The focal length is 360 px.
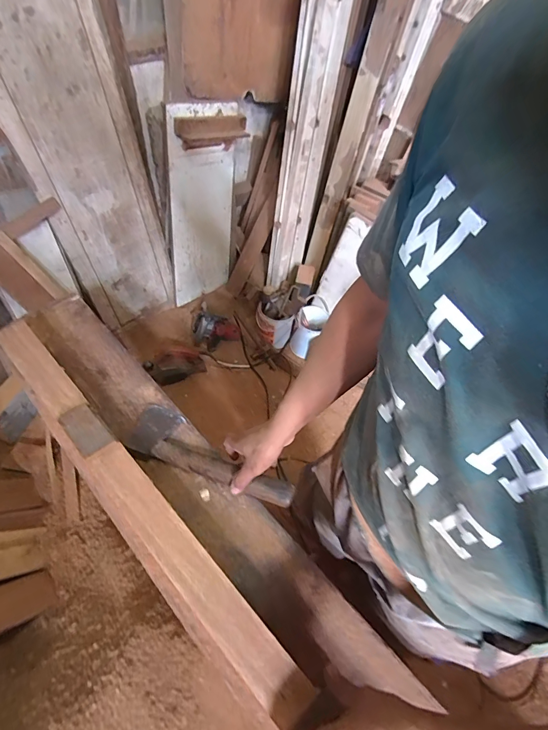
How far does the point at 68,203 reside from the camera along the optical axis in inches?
50.27

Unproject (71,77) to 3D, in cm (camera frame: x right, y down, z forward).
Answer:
(-60.9, -86.8, 108.7)

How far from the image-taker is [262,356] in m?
1.74

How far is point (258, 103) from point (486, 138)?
1877 mm

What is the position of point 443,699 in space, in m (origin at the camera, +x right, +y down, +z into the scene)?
(0.498, 0.985, 1.060)

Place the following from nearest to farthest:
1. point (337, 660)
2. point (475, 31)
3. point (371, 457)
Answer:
point (475, 31) < point (371, 457) < point (337, 660)

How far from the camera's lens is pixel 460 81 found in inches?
8.20

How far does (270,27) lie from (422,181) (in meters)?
1.68

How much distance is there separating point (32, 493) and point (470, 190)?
1.33 meters

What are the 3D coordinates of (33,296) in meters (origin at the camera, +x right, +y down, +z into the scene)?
(-0.867, -0.246, 1.302)

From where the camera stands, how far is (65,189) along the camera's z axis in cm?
124.4

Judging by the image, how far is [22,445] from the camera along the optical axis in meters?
1.20

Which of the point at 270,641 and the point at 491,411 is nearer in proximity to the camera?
the point at 491,411

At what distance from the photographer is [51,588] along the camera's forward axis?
0.89m

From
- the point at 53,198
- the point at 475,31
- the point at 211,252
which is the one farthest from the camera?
the point at 211,252

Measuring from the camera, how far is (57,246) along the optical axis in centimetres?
130.1

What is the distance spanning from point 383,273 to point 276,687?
1.576ft

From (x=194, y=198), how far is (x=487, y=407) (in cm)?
166.1

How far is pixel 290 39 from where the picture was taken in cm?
150.8

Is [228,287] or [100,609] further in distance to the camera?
[228,287]

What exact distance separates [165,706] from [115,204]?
1487 millimetres

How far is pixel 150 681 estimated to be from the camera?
673 mm

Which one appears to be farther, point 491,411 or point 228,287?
point 228,287
